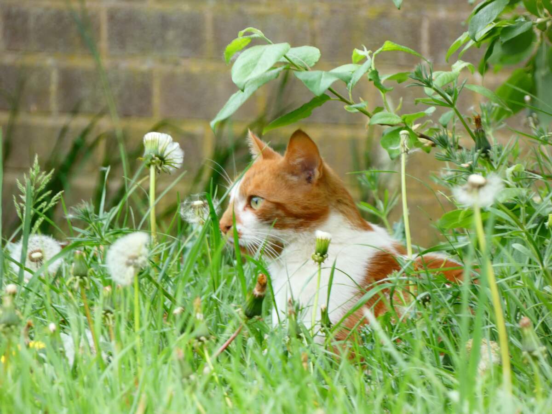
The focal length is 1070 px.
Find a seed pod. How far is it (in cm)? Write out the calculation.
Position in the image: (256, 298)
Opposite edges: (249, 318), (264, 274)
Apparent size = sqrt((264 - 249)^2 + (318 - 274)^2) = 46 px
True size: about 4.2 cm
Distance = focal length * true size / apparent size = 1070 * 4.2 / 46 = 97.7 cm
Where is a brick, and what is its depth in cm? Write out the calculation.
Position in the image: (366, 35)
Opposite edges: (317, 32), (419, 37)
Apparent size = sqrt((419 - 317)^2 + (37 - 32)^2) = 102 px
True size: about 19.9 cm
Distance = focal length * true size / apparent size = 1070 * 19.9 / 102 = 208.8 cm
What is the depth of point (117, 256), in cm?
96.9
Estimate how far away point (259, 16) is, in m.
2.072
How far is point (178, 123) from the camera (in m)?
2.088
